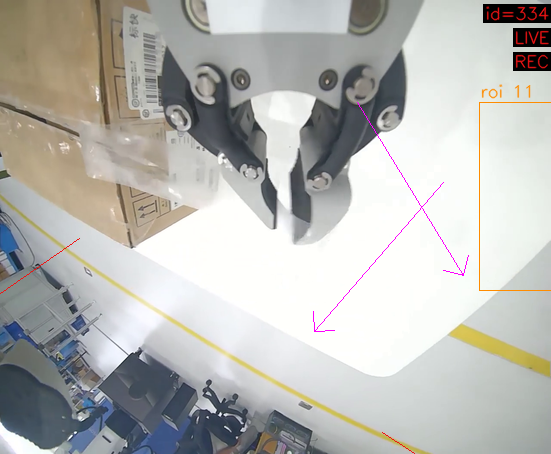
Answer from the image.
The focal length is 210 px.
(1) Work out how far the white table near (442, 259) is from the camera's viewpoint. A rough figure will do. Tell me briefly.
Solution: Approximately 27 cm.
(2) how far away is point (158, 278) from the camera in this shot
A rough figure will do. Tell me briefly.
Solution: About 182 cm.
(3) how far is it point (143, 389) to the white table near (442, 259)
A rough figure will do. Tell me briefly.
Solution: Just about 375 cm.
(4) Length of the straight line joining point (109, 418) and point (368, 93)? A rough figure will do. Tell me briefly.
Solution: Estimated: 417 cm.
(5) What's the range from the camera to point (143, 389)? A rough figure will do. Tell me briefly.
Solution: Roughly 255 cm from the viewpoint.
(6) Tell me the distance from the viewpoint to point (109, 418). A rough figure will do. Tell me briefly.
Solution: 238 cm or so.
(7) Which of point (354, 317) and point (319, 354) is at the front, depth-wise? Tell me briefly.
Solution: Closer: point (354, 317)
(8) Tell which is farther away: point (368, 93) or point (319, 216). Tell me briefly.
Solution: point (319, 216)
